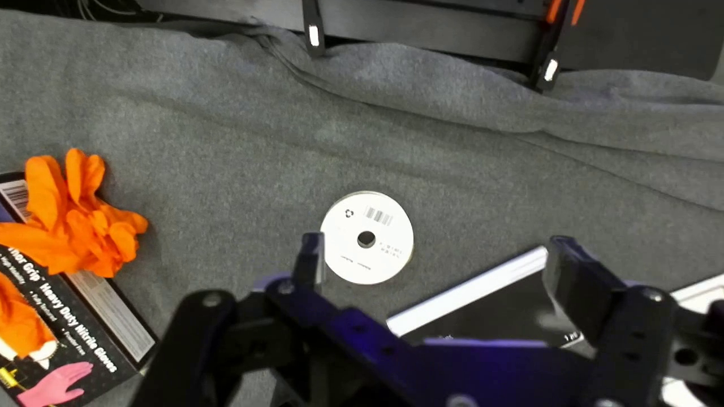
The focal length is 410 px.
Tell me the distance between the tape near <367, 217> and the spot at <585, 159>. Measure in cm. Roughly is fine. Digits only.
25
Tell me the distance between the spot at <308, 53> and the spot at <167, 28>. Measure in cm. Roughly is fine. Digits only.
16
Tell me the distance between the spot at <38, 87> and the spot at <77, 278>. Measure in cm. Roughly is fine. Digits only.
21
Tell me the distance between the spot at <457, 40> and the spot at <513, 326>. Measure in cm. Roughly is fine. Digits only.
33
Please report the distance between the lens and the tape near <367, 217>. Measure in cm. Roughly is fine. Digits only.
44
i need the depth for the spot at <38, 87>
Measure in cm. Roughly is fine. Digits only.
44
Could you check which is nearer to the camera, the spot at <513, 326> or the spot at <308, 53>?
spot at <308, 53>
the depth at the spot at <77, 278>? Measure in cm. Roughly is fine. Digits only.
43
